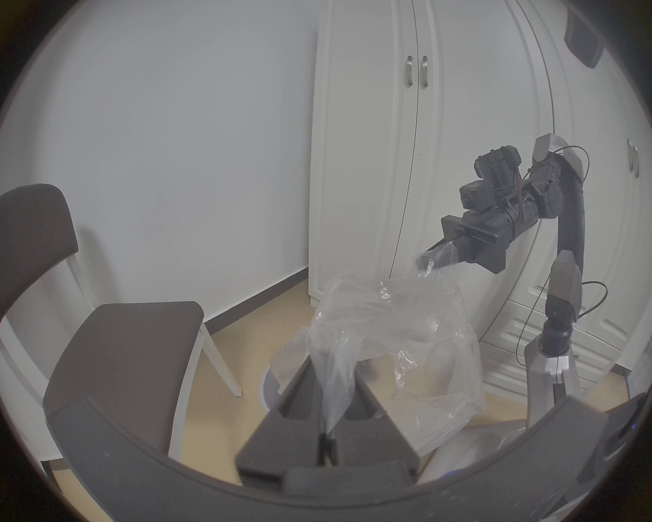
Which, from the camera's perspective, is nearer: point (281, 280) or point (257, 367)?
point (257, 367)

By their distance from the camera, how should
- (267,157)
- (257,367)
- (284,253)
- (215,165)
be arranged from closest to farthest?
1. (215,165)
2. (257,367)
3. (267,157)
4. (284,253)

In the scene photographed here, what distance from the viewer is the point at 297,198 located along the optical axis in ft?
3.127

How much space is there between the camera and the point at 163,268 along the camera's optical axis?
50.7 centimetres

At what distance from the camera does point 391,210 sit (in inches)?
21.19

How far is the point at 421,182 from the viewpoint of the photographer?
0.450 metres

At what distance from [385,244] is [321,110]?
56.6 cm

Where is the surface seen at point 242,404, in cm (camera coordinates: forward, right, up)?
(48.4, -30.0, -51.5)

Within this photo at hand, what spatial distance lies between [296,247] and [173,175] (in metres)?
0.746

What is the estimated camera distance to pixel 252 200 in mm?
740

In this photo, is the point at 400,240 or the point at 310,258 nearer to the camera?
the point at 400,240

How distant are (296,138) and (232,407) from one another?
1.220m

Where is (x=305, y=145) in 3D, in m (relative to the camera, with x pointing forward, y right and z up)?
(0.855, -0.111, 0.638)

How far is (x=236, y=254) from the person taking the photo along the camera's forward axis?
2.495ft

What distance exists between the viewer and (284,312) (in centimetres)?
94.9

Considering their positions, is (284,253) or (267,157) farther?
(284,253)

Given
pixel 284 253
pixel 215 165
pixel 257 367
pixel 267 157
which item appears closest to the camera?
pixel 215 165

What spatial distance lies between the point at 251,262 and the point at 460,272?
87.8cm

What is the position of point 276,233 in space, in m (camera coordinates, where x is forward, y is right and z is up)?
(0.919, -0.266, 0.148)

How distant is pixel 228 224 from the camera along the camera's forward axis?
2.238ft

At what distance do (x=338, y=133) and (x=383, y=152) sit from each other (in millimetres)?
192

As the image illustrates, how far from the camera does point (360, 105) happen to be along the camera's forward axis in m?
0.459

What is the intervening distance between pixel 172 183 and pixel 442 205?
2.850 feet
